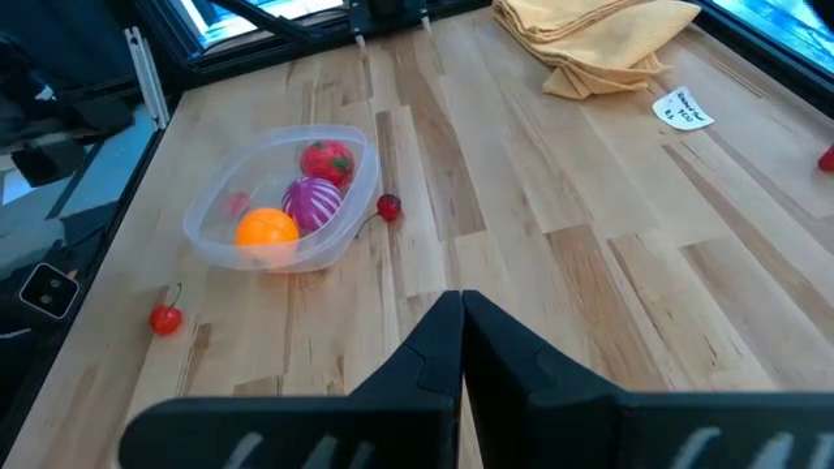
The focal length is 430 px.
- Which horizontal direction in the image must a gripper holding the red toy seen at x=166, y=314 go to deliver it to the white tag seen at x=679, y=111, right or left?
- right
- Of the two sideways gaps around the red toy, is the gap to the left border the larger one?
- no
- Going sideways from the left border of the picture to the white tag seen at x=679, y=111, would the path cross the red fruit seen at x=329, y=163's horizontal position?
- yes
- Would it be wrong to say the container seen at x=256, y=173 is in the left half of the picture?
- no
